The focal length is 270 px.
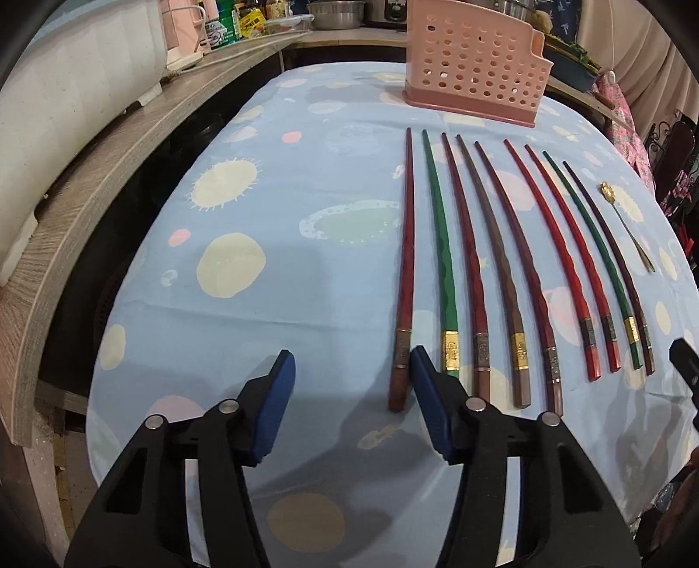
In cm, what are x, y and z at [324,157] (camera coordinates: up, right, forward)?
(10.4, -2.2, 20.5)

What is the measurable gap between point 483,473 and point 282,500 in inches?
3.60

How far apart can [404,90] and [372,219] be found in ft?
0.804

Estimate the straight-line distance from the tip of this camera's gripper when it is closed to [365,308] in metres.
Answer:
0.024

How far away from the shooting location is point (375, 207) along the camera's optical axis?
0.172 m

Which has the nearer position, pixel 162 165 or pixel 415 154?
pixel 415 154

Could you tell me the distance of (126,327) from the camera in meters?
0.133

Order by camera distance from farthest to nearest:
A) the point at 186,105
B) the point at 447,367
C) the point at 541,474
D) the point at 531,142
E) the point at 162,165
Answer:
the point at 162,165 > the point at 531,142 > the point at 186,105 > the point at 447,367 > the point at 541,474

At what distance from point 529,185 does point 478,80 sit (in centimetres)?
15.0

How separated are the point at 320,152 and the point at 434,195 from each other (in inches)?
4.10

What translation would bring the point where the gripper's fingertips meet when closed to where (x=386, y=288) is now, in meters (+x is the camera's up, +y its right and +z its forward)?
(0.032, 0.020, 0.012)

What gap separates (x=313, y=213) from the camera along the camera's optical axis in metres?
0.172

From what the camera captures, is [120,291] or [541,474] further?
[120,291]

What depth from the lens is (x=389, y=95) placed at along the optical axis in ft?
0.917

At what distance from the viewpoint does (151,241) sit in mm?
170

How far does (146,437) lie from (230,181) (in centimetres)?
19.9

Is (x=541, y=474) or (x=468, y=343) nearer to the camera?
(x=541, y=474)

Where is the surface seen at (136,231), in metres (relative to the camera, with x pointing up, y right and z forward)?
(0.107, -0.440, 0.417)

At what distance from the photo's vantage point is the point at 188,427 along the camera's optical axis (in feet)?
0.215

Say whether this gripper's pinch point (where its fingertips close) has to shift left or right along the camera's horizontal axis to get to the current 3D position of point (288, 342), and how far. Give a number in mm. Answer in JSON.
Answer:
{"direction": "left", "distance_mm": 31}

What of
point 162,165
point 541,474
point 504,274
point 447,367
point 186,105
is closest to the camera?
point 541,474

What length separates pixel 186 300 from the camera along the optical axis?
0.142 meters

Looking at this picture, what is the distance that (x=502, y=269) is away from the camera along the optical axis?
0.472 feet

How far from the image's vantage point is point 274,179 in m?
0.193

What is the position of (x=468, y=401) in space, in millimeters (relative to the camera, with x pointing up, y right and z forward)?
(-38, 38, 75)

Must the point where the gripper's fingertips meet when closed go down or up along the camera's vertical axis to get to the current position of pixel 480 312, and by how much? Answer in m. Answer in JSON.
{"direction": "up", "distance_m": 0.019}

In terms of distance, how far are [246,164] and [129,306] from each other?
151 millimetres
